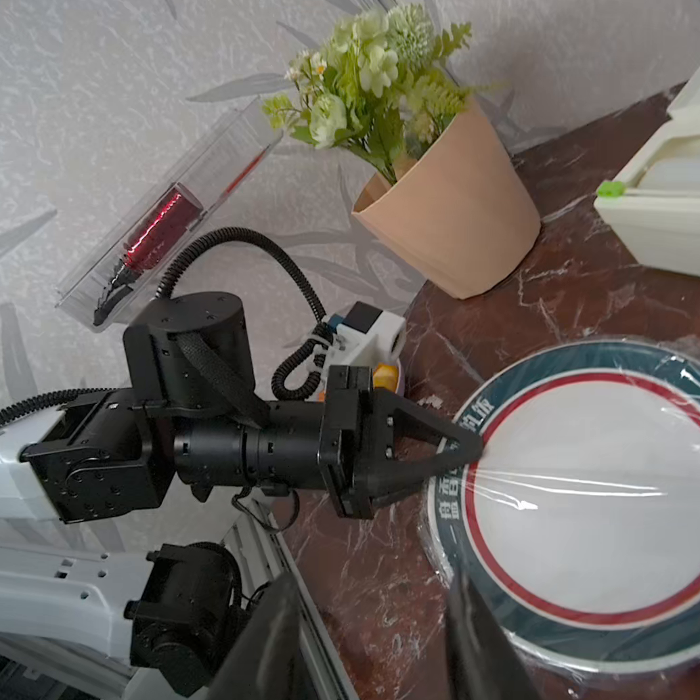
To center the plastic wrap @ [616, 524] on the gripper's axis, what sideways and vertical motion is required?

right by 12.8 cm and down by 10.4 cm

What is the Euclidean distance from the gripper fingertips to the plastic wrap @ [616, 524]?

approx 19.9 cm

